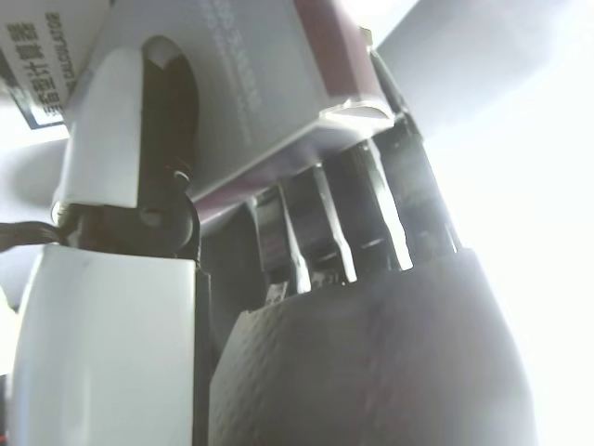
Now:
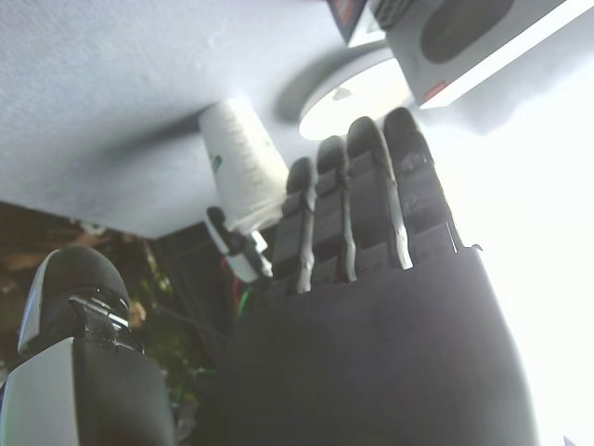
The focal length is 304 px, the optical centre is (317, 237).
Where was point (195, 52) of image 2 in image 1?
out of view
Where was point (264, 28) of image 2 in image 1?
out of view
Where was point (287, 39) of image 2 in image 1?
out of view
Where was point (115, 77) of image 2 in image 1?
out of view
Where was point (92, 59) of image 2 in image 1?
out of view
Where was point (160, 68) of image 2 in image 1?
out of view
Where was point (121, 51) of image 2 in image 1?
out of view
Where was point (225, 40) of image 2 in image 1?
out of view
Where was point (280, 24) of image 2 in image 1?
out of view
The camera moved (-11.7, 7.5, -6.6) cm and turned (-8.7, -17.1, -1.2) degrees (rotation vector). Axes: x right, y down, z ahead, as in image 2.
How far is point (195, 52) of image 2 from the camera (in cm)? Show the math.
In image 1: out of view, so can't triangulate
Depth: about 22.6 cm
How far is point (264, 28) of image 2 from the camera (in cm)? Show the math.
In image 1: out of view, so can't triangulate
Depth: about 23.3 cm
